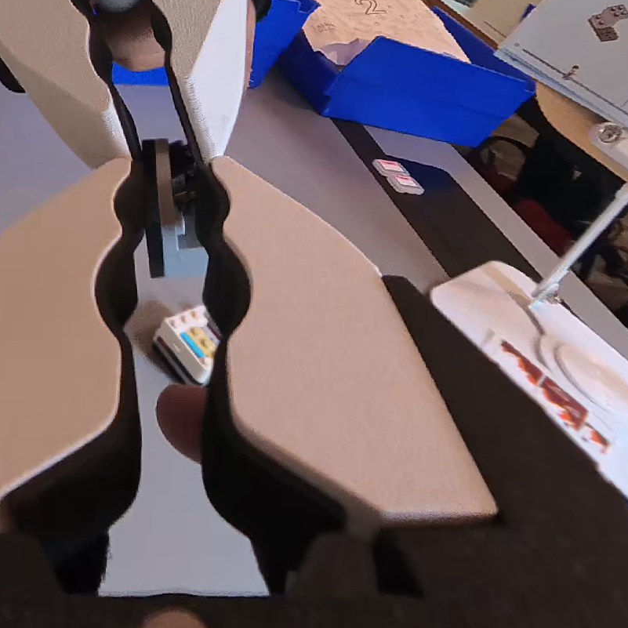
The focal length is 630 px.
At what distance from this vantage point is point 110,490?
7.3 centimetres

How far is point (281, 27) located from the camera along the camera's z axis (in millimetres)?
562

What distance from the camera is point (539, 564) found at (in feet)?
0.229

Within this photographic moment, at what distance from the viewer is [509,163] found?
2615 mm

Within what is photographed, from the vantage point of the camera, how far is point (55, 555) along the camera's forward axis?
0.073 meters

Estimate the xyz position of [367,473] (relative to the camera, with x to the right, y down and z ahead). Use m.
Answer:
(0.004, 0.016, 0.074)

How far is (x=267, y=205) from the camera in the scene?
0.362 ft

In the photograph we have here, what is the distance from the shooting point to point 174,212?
0.418 ft

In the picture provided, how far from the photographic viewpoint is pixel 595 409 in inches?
19.75

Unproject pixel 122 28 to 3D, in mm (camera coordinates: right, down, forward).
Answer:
(-65, -99, 196)

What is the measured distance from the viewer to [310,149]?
0.590 meters
